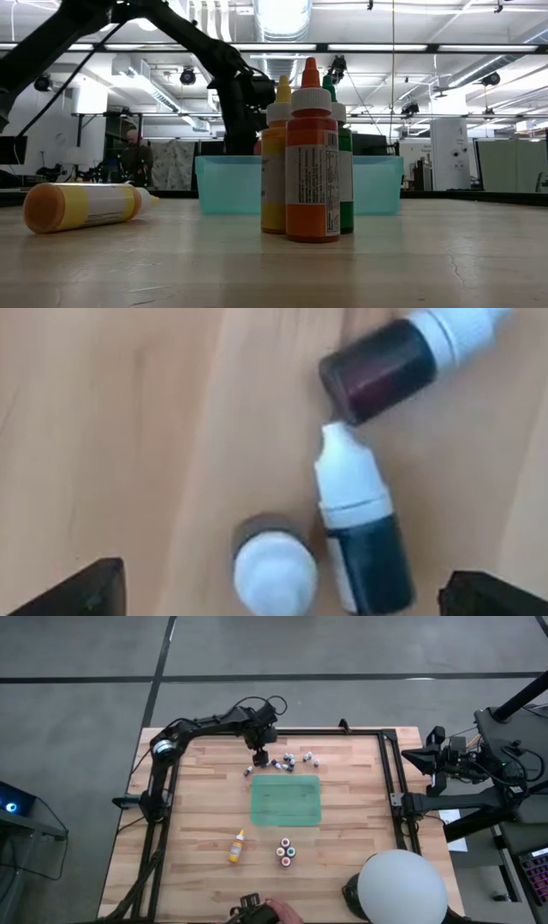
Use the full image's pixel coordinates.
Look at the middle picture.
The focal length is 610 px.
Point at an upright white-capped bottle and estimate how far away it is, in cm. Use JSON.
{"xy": [274, 571], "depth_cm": 13.4}
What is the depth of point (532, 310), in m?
0.158
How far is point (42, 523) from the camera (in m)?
0.161
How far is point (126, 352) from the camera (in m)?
0.157
